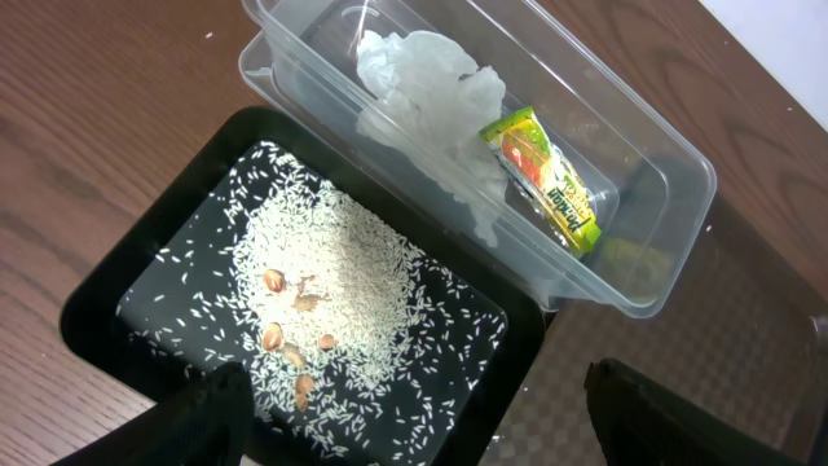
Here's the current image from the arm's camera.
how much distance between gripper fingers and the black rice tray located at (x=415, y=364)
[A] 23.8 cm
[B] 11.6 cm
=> [A]
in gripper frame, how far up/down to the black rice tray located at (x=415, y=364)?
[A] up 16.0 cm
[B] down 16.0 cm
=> [B]
